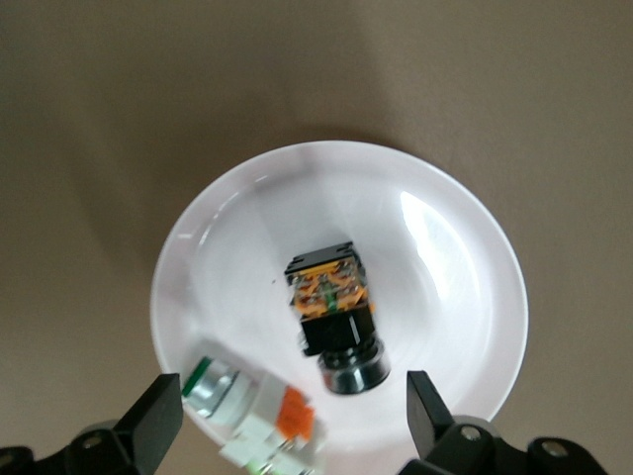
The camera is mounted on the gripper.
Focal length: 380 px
**Which way is the white plate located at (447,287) from the fingertips, left or right, and how far? Use metres.**
right by 0.076

**How far should the fingers shift up or down, in the wrist frame, to be in line with the white plate? Use metres.**
up by 0.032

**What's the range from the camera to the white plate? Use metres.**
0.191

